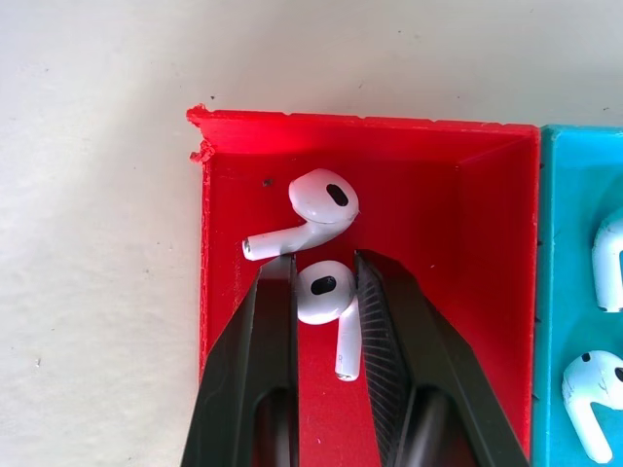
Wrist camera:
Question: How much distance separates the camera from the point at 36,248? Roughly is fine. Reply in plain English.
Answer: Looking through the camera, the point at 36,248 is about 0.11m away.

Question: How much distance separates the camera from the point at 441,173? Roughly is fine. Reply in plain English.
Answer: Looking through the camera, the point at 441,173 is about 0.11m away.

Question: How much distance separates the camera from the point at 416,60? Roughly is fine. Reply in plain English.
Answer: Looking through the camera, the point at 416,60 is about 0.12m away.

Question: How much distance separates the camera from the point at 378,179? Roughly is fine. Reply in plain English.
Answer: Looking through the camera, the point at 378,179 is about 0.11m away.

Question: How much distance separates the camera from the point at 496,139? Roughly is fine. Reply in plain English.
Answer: Looking through the camera, the point at 496,139 is about 0.09m away.

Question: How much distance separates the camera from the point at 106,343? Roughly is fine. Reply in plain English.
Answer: Looking through the camera, the point at 106,343 is about 0.11m away.

